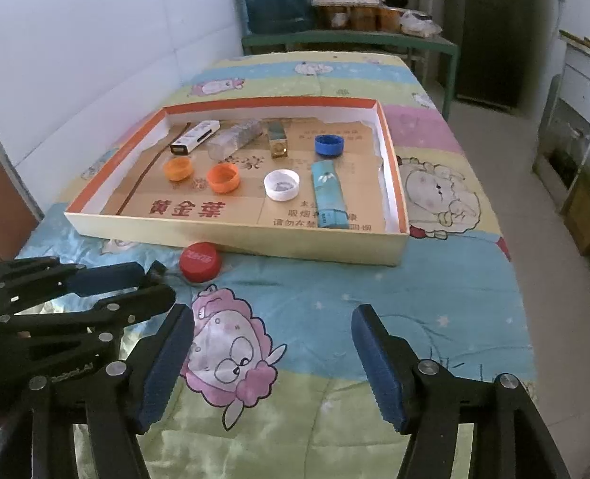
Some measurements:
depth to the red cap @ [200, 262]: 19.9 centimeters
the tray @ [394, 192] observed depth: 22.8 centimeters
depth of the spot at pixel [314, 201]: 25.0 centimeters
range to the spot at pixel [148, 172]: 29.5 centimeters
